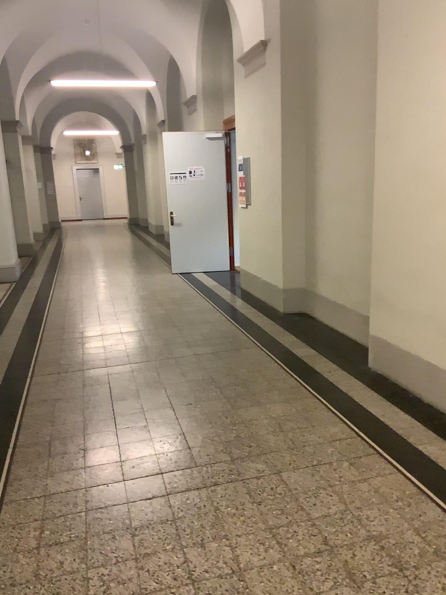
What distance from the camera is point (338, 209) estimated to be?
4.94 metres

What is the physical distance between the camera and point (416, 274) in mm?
3438

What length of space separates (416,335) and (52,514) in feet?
8.35

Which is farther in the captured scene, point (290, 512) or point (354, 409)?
point (354, 409)

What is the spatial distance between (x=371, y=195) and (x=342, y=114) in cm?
96

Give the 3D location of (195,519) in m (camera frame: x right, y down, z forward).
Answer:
(-0.13, 1.04, 2.37)

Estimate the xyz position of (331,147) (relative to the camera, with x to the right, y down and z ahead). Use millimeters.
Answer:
(1054, -1459, 4907)

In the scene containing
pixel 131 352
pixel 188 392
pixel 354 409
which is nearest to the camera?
pixel 354 409

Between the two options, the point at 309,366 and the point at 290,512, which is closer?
the point at 290,512

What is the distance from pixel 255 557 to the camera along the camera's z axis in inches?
83.5

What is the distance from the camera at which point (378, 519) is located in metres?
2.32

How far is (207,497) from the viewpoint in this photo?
2.52 meters

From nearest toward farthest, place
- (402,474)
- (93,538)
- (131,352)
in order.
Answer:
(93,538)
(402,474)
(131,352)

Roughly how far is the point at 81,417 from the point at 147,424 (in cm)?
49

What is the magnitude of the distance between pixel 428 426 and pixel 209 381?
1.63 meters

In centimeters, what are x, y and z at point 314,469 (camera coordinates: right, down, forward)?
(49, 92, 272)

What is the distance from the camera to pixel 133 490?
8.50 ft

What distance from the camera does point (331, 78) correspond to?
4754 mm

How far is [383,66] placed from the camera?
11.8 feet

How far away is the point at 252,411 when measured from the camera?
3424mm

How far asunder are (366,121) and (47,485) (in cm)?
372

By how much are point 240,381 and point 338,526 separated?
1756 millimetres

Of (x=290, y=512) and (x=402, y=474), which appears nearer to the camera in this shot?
(x=290, y=512)
